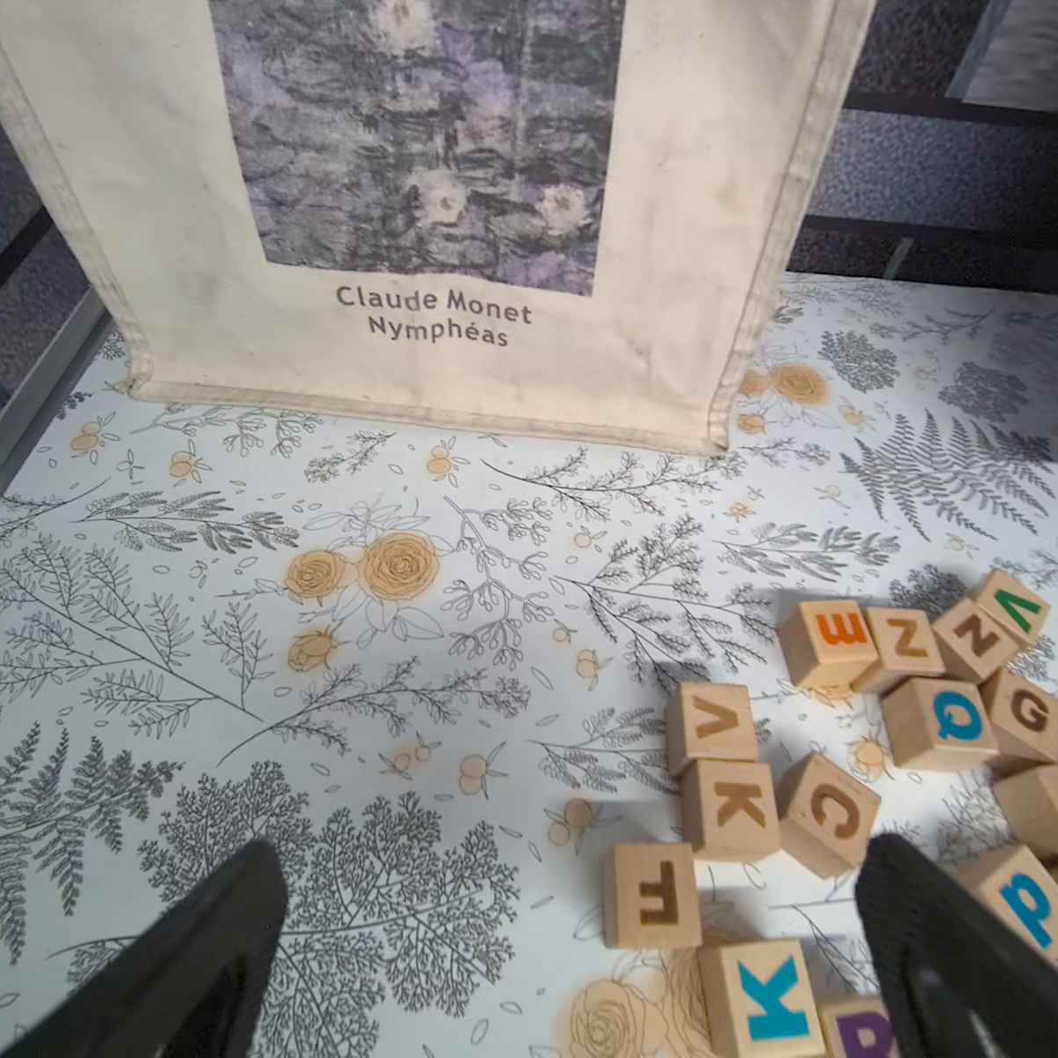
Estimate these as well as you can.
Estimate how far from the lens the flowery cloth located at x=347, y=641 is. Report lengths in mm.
That's 283 mm.
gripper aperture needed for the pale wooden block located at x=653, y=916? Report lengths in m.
I'd put it at 0.033 m.
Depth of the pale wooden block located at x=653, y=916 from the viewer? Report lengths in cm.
Close to 20.6 cm.
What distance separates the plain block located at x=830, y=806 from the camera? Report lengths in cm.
It's 23.2 cm away.
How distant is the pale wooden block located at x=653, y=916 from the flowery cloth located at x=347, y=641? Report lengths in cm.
Somewhere around 17.2 cm.
